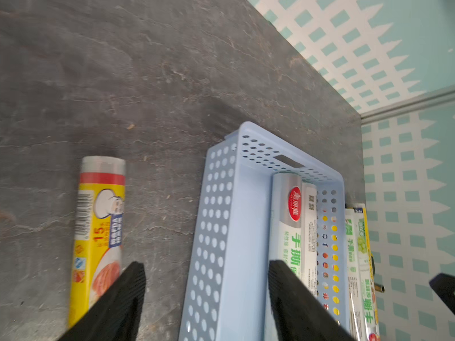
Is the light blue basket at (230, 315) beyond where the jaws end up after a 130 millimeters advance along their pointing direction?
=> No.
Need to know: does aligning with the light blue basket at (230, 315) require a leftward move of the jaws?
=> No.
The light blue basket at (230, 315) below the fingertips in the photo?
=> Yes.
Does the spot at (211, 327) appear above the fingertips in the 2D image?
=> No.
